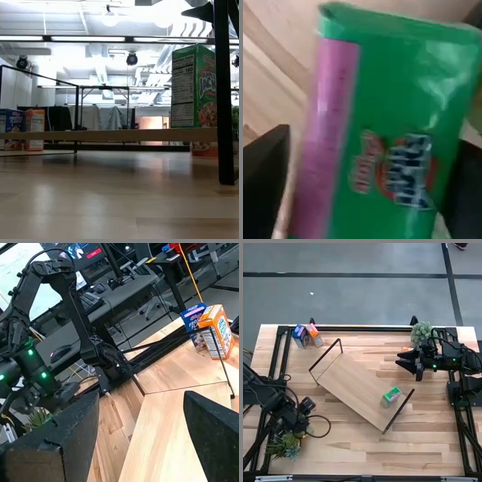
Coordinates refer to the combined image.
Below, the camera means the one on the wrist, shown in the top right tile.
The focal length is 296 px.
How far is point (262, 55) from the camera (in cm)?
19.8
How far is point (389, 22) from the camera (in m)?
0.076
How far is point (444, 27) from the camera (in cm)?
7.6
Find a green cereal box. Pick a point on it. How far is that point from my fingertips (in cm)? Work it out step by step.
Where the fingertips would meet: pixel (360, 139), depth: about 11.0 cm
Green cereal box: pixel (394, 131), depth: about 7.7 cm
Ahead = object depth - fingertip depth = 7.7 - 11.0 = -3.3 cm
Right of the fingertips: about 0.6 cm
Down from the fingertips: about -0.8 cm
Total distance = sqrt(ahead^2 + right^2 + down^2) = sqrt((-3.3)^2 + 0.6^2 + (-0.8)^2) = 3.4 cm
